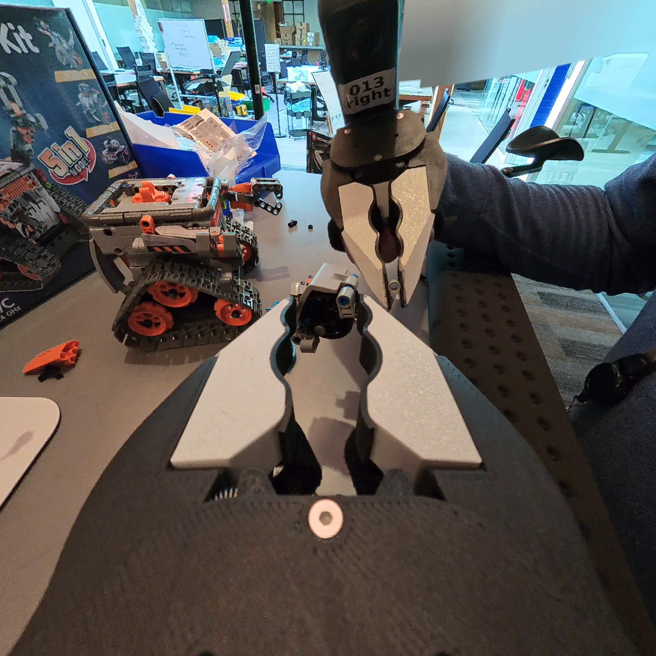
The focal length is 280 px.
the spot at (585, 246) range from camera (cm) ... 29.4
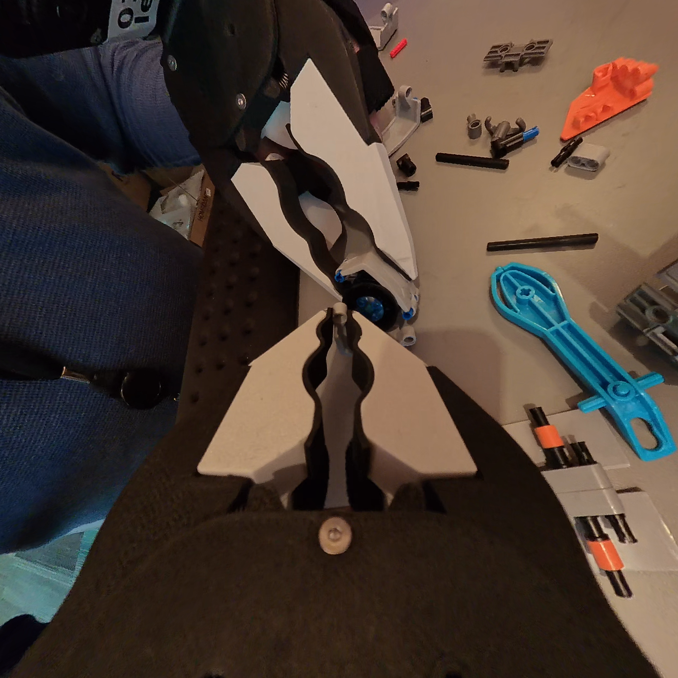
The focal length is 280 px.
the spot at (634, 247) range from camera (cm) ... 13.2
